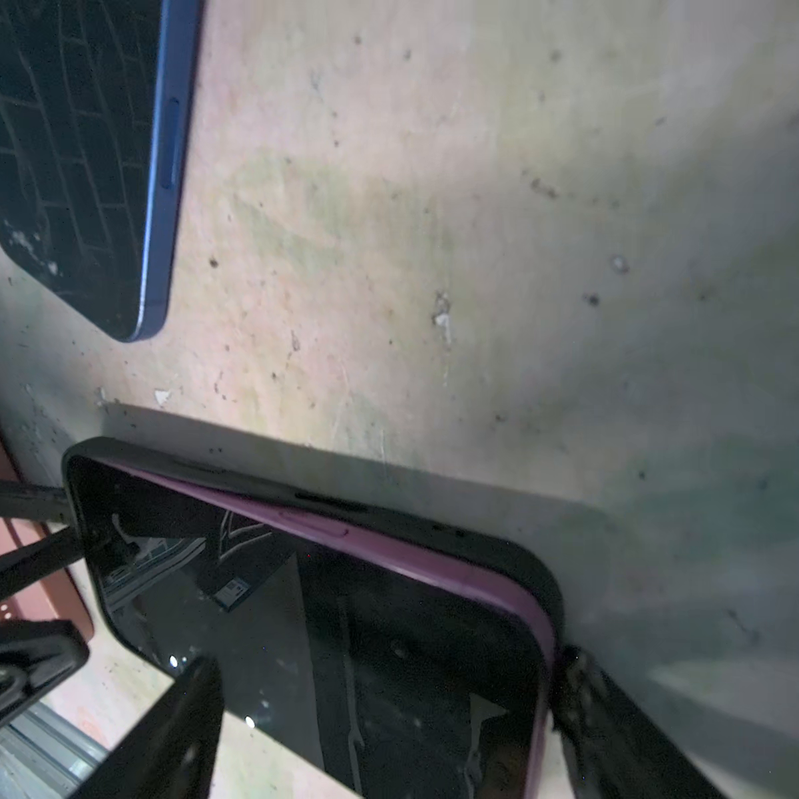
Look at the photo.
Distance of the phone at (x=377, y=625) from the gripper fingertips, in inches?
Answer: 0.4 inches
